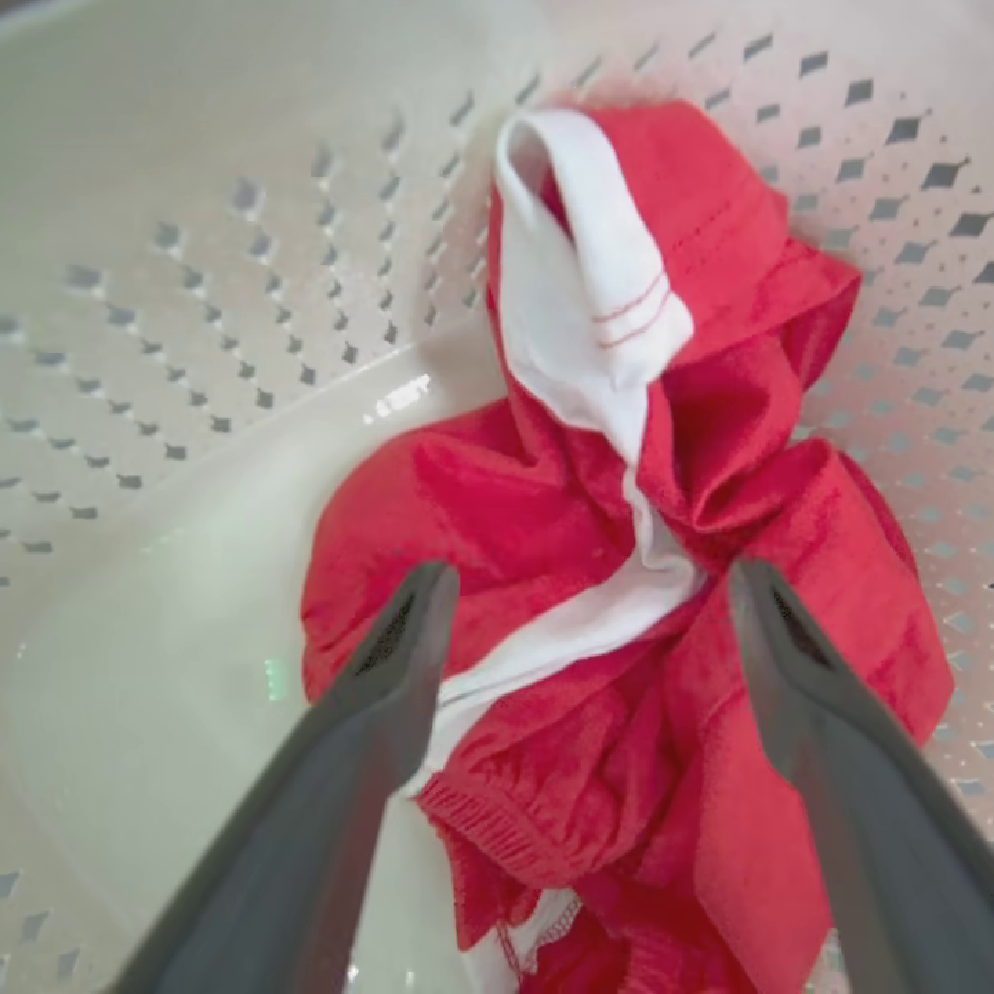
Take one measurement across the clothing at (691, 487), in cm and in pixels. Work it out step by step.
True size ≈ 19.7 cm
Endpoints: (480, 941), (806, 242)
Apparent size = sqrt((806 - 480)^2 + (941 - 242)^2) = 771 px
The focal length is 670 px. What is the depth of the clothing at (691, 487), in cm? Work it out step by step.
Depth = focal length * true size / apparent size = 670 * 19.7 / 771 = 17.1 cm
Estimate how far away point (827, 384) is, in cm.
19.6
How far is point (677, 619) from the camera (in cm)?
16.8
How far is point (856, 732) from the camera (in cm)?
7.3
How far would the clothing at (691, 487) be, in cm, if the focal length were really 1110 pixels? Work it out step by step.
Depth = focal length * true size / apparent size = 1110 * 19.7 / 771 = 28.4 cm
